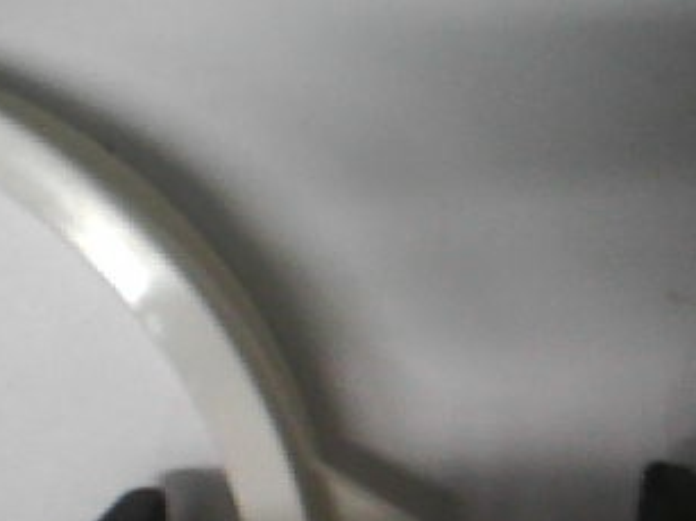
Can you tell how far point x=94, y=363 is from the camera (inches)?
5.1 inches

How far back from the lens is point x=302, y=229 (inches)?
5.0 inches

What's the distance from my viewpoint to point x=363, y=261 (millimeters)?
126 millimeters

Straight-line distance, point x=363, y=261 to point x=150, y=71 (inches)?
1.3 inches

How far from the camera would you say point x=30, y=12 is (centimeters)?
12.6 centimeters

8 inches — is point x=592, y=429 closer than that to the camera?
yes

